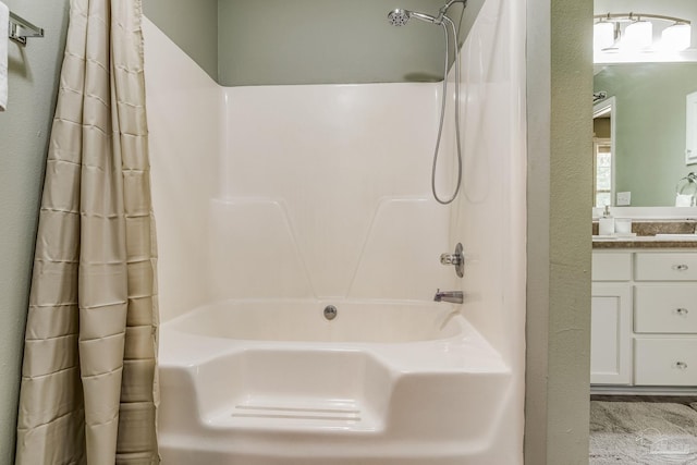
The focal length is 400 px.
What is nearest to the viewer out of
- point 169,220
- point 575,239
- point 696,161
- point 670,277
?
point 575,239

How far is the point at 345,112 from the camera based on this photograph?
2.26 m

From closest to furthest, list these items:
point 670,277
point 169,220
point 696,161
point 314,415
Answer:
point 314,415 < point 169,220 < point 670,277 < point 696,161

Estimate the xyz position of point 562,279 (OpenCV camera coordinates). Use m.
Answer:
(0.53, 0.12, 0.99)

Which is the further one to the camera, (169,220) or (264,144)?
(264,144)

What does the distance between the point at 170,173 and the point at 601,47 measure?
8.74 feet

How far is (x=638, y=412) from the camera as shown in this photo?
2053mm

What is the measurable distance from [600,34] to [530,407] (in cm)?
248

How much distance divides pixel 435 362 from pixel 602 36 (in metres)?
2.48

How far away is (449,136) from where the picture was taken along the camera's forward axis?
6.91ft

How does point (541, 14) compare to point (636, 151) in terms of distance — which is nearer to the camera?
point (541, 14)

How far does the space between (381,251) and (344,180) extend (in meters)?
0.45

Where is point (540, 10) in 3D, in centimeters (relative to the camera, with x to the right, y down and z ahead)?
(49, -57, 101)

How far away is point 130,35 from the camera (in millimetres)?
1069

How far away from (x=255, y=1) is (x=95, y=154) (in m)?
1.73

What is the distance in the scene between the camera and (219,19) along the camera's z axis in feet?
7.54

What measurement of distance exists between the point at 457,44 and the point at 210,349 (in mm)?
1728

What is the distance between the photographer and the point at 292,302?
2.22 m

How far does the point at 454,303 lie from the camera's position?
1814 mm

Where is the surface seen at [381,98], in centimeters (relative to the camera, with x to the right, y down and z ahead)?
(19, -76, 225)

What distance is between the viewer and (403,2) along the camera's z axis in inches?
88.5

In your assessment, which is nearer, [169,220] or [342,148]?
[169,220]

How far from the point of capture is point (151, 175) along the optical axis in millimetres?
1559
